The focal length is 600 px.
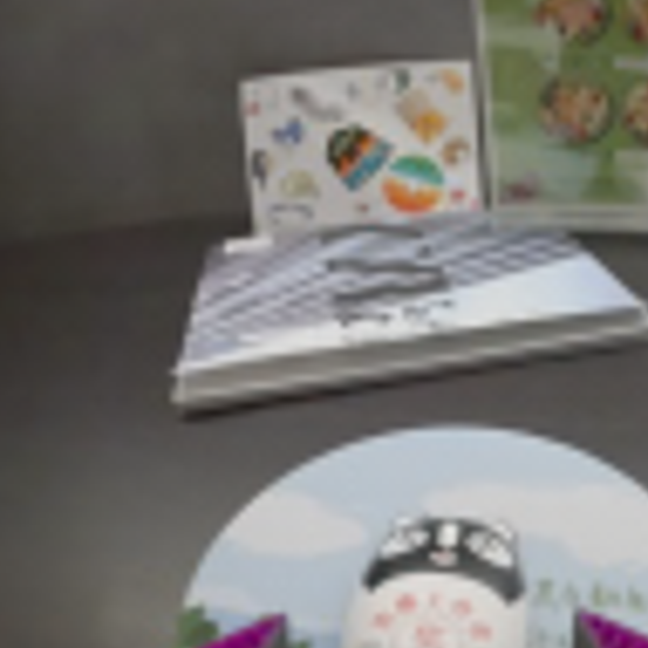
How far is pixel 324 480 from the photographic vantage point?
0.277 metres

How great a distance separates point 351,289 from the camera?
42.4 cm

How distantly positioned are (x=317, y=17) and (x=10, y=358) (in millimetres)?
406

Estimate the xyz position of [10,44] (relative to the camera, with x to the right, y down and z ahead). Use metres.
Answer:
(-0.394, -0.348, 0.588)

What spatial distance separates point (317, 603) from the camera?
217mm

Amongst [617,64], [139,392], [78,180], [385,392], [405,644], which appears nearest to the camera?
[405,644]

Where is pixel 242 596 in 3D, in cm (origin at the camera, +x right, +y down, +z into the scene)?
(-3.6, 10.9, 22.4)

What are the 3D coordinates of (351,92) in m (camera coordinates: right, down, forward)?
(0.019, -0.213, 0.518)

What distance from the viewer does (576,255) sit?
17.13 inches

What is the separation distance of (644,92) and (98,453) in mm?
474

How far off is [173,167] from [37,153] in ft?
0.654

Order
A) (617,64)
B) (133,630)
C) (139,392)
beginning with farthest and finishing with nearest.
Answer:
(617,64) → (139,392) → (133,630)

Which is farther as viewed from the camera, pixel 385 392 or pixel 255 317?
pixel 255 317

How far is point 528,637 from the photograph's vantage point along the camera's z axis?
0.613 feet

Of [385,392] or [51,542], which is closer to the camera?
[51,542]

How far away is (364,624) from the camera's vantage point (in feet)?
0.578

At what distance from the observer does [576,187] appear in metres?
0.465

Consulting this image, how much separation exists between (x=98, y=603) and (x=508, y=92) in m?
0.451

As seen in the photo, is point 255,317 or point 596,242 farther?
point 596,242

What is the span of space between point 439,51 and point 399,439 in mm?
384

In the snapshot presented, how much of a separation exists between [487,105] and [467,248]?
122mm

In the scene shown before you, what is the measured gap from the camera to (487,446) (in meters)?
0.282

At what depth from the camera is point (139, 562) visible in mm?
252
